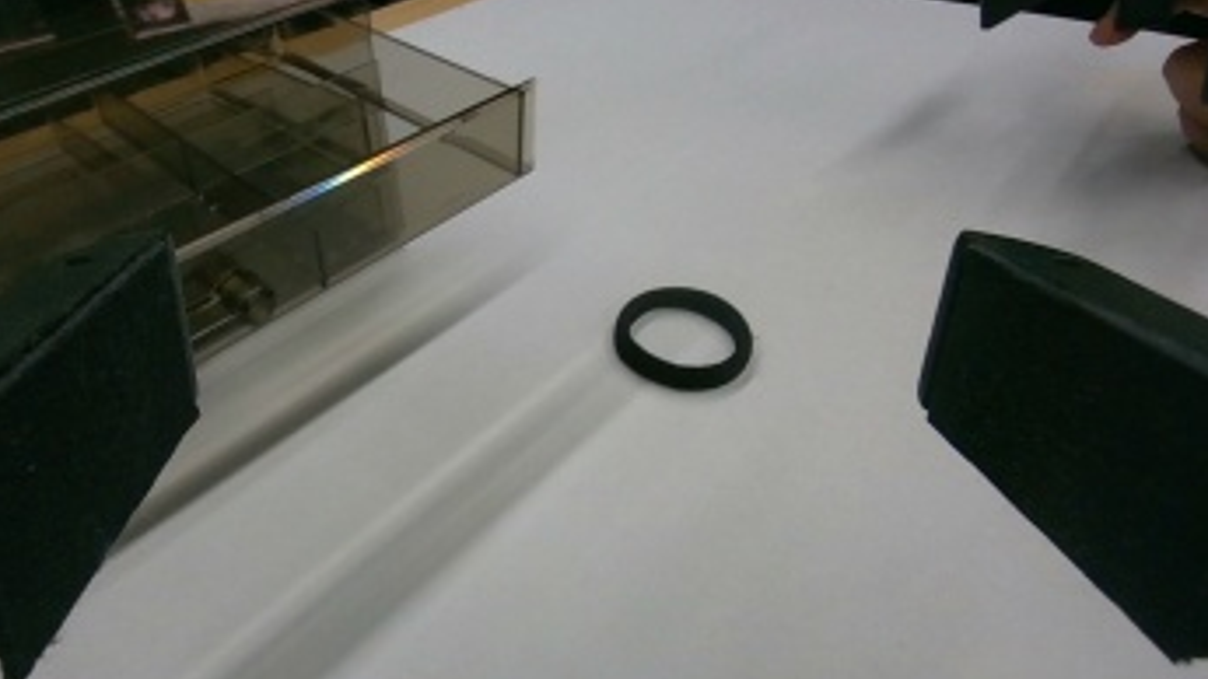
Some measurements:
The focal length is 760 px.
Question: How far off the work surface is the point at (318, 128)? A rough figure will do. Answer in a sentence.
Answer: The point at (318, 128) is 7 cm above the work surface.

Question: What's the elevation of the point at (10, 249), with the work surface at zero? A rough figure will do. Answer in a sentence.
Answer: The point at (10, 249) is 7 cm above the work surface.

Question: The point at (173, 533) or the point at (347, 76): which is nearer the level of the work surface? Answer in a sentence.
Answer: The one that's lower is the point at (173, 533).

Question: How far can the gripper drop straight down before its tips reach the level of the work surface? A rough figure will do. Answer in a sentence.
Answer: To bring its tips level with the work surface, the hand must descend 11 cm.

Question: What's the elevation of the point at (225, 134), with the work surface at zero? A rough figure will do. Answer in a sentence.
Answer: Measured up from the work surface, the point at (225, 134) is at 8 cm.

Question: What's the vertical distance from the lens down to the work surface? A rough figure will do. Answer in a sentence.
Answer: The camera is 18 cm above the work surface.

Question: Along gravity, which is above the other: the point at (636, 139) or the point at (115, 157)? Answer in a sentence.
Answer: Of the point at (636, 139) and the point at (115, 157), the point at (115, 157) is higher.

